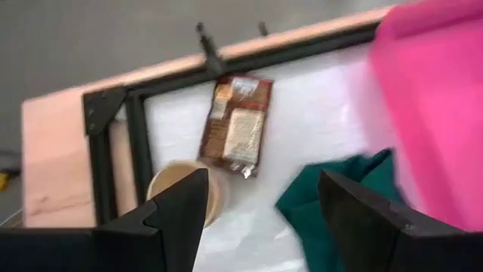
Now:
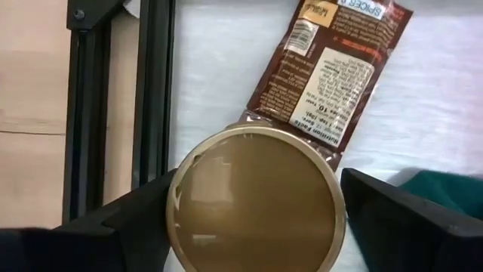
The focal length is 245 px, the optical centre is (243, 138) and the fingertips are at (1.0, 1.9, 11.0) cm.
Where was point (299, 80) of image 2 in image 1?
[222, 132]
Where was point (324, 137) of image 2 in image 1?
[246, 160]
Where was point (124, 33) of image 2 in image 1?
[118, 131]
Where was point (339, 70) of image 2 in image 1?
[244, 120]
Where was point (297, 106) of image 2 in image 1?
[225, 147]
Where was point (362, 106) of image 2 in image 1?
[263, 136]
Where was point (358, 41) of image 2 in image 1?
[249, 101]
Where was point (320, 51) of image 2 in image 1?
[230, 113]
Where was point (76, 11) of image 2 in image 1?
[90, 125]
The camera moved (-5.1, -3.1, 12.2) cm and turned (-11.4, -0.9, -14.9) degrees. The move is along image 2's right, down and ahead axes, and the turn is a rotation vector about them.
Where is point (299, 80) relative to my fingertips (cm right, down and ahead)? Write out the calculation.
Same point in image 1: (222, 132)
Lens distortion: small
With the camera's turn undone = (222, 132) rotated by (11.4, 0.9, 14.9) degrees = (234, 78)
Disparity in x = 234 - 299 = -65 px
Pixels from centre = 234 - 243 = -9 px
Depth = (focal length * move right - pixels from centre * move ahead) / disparity = (245 * (-5.1) - (-9) * 12.2) / (-65) = (-1249.5 - (-109.8)) / (-65) = -1139.7 / (-65) = 17.5 cm
Right of the camera = (x - centre x) * depth / focal length = (299 - 243) * 17.5 / 245 = 4.0 cm
Down from the camera = (y - centre y) * depth / focal length = (80 - 138) * 17.5 / 245 = -4.1 cm
From the fingertips = (right, down, depth) - fingertips = (4.0, -4.1, 17.5) - (1.0, 1.9, 11.0) = (3.0, -6.0, 6.5) cm
Is that point where the fingertips would close? no
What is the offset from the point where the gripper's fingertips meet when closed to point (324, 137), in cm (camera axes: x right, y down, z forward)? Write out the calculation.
Same point in image 1: (246, 160)
Lens distortion: small
With the camera's turn undone = (246, 160) rotated by (11.4, 0.9, 14.9) degrees = (250, 112)
Disparity in x = 250 - 324 = -74 px
Pixels from centre = 250 - 243 = 7 px
Depth = (focal length * move right - pixels from centre * move ahead) / disparity = (245 * (-5.1) - 7 * 12.2) / (-74) = (-1249.5 - 85.4) / (-74) = -1334.9 / (-74) = 18.0 cm
Right of the camera = (x - centre x) * depth / focal length = (324 - 243) * 18.0 / 245 = 6.0 cm
Down from the camera = (y - centre y) * depth / focal length = (137 - 138) * 18.0 / 245 = -0.1 cm
From the fingertips = (right, down, depth) - fingertips = (6.0, -0.1, 18.0) - (1.0, 1.9, 11.0) = (5.0, -2.0, 7.0) cm
Is that point where the fingertips would close? no
